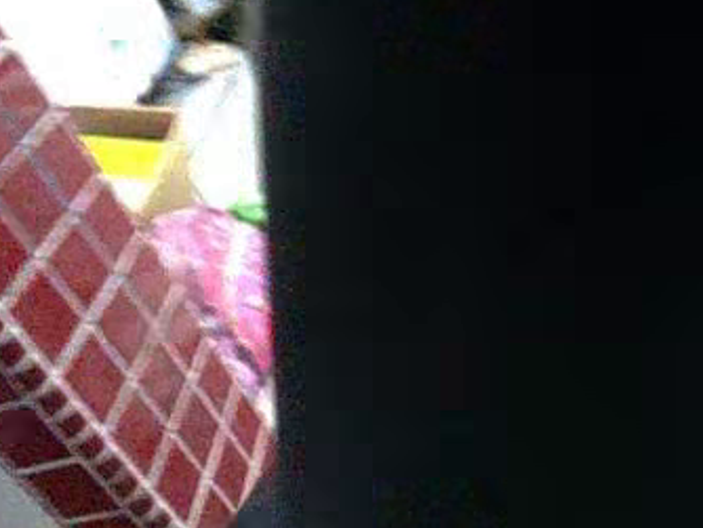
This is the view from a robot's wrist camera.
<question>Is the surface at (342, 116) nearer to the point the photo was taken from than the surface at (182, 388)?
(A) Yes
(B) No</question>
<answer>(A)</answer>
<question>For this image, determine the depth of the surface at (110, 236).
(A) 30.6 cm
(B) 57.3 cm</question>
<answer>(B)</answer>
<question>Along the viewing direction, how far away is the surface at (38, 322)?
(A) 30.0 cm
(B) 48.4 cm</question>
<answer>(B)</answer>
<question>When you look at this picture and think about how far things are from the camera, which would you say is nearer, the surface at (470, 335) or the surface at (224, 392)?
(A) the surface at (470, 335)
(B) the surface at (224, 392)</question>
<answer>(A)</answer>
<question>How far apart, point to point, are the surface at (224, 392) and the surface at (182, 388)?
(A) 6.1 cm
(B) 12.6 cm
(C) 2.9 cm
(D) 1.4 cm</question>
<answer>(A)</answer>
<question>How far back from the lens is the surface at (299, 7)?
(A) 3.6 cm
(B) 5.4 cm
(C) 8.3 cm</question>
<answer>(B)</answer>
